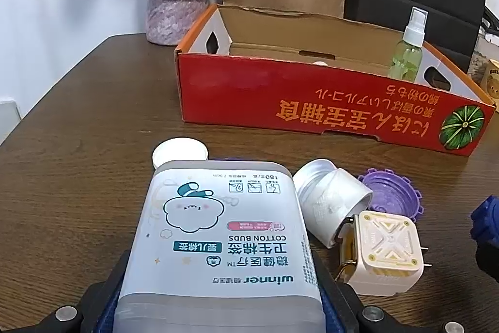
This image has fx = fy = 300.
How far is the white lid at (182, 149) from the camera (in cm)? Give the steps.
Physical size: about 4.1 cm
Edges: (152, 155), (205, 146)
Apparent size = sqrt((205 - 152)^2 + (155 - 146)^2) = 54 px
Distance = focal length * physical size / apparent size = 300 * 4.1 / 54 = 22.8 cm
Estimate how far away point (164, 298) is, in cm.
7.8
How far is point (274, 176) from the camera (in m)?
0.114
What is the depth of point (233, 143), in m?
0.252
